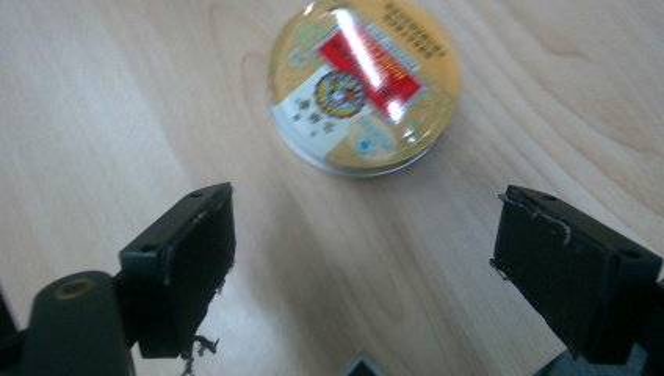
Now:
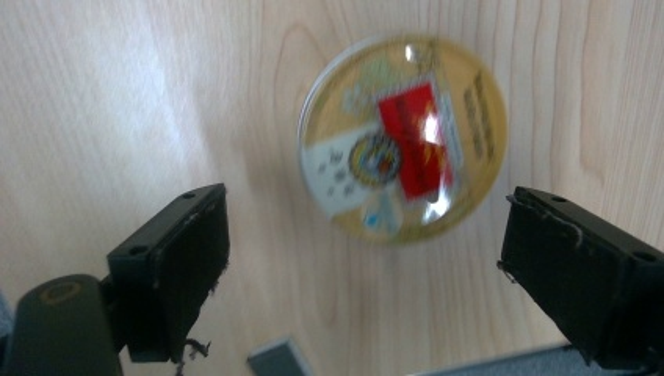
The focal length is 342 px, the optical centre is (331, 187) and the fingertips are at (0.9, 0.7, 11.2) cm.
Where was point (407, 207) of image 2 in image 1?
[391, 122]
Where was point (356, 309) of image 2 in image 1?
[420, 288]
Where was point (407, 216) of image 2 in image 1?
[396, 130]
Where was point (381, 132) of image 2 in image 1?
[333, 71]
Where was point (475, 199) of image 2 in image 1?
[451, 93]
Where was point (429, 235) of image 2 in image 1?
[427, 138]
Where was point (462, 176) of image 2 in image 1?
[426, 78]
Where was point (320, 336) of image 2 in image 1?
[397, 339]
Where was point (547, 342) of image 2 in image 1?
out of view
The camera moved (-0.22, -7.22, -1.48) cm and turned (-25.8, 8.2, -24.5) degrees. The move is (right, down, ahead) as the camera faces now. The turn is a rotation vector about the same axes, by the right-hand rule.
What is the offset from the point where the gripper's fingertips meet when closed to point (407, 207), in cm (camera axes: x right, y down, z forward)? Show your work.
Match in image 1: (391, 122)
Lens distortion: small
Corrected for the turn = (391, 122) rotated by (25.8, -8.2, 24.5) degrees = (411, -28)
Parallax in y = -28 - 207 = -235 px
Pixels from centre = -28 - 187 = -215 px
Depth = (focal length * move down - pixels from centre * move ahead) / parallax = (342 * (-7.22) - (-215) * (-1.48)) / (-235) = (-2469.24 - 318.2) / (-235) = -2787.44 / (-235) = 11.9 cm
Right of the camera = (x - centre x) * depth / focal length = (407 - 331) * 11.9 / 342 = 2.6 cm
Down from the camera = (y - centre y) * depth / focal length = (207 - 187) * 11.9 / 342 = 0.7 cm
Offset = (right, down, depth) - fingertips = (2.6, 0.7, 11.9) - (0.9, 0.7, 11.2) = (1.7, 0.0, 0.7) cm
Would the fingertips close on that exact spot? maybe
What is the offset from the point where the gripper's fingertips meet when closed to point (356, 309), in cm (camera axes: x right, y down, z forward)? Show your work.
Match in image 1: (420, 288)
Lens distortion: small
Corrected for the turn = (420, 288) rotated by (25.8, -8.2, 24.5) degrees = (352, 150)
Parallax in y = 150 - 309 = -159 px
Pixels from centre = 150 - 187 = -37 px
Depth = (focal length * move down - pixels from centre * move ahead) / parallax = (342 * (-7.22) - (-37) * (-1.48)) / (-159) = (-2469.24 - 54.76) / (-159) = -2524 / (-159) = 15.9 cm
Right of the camera = (x - centre x) * depth / focal length = (356 - 331) * 15.9 / 342 = 1.2 cm
Down from the camera = (y - centre y) * depth / focal length = (309 - 187) * 15.9 / 342 = 5.7 cm
Offset = (right, down, depth) - fingertips = (1.2, 5.7, 15.9) - (0.9, 0.7, 11.2) = (0.3, 5.0, 4.7) cm
Would the fingertips close on that exact spot? no
